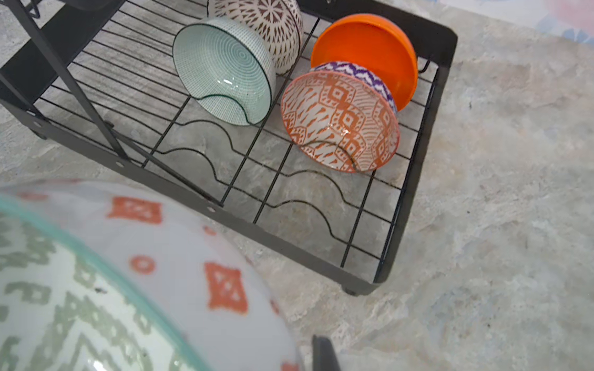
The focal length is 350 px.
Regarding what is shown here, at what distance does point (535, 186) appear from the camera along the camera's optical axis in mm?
392

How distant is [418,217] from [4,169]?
43.8 cm

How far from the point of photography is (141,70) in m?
0.425

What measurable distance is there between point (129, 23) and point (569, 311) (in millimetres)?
584

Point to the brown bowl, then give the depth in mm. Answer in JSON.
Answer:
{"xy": [259, 11], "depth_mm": 345}

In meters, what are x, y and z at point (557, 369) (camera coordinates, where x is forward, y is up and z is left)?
(0.327, -0.151, -0.232)

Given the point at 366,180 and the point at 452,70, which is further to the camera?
the point at 452,70

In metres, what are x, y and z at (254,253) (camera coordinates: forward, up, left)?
(0.352, -0.061, 0.043)

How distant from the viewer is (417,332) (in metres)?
0.333

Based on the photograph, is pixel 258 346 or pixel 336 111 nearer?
pixel 258 346

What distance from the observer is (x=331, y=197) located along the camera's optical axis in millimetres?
373

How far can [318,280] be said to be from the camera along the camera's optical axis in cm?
34.6

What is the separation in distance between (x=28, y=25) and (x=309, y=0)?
12.51 inches

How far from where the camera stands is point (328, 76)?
0.344m

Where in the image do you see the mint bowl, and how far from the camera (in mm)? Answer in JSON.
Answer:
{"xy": [223, 71], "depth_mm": 383}

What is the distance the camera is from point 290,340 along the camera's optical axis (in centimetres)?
7.8

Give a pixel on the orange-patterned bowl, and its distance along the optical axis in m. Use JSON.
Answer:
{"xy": [339, 121], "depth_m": 0.381}

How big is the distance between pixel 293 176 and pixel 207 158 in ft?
0.313

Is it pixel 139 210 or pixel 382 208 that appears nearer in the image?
pixel 139 210

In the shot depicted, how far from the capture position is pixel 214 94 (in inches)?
15.33

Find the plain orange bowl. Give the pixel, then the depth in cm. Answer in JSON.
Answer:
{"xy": [368, 55], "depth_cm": 36.1}
